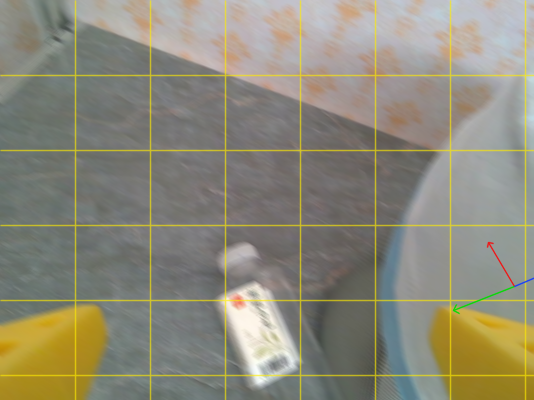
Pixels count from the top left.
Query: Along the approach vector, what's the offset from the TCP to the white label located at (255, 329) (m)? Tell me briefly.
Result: Roughly 0.140 metres.
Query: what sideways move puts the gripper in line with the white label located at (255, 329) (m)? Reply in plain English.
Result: 0.010 metres to the left to line up with the white label located at (255, 329).
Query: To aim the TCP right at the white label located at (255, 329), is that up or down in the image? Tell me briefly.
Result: Down from the camera's view.
